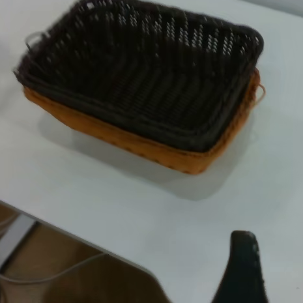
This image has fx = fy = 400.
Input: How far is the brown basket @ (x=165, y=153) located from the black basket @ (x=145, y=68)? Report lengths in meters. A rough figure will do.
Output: roughly 0.20 meters
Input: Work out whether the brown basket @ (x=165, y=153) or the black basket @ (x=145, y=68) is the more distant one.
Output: It's the black basket.
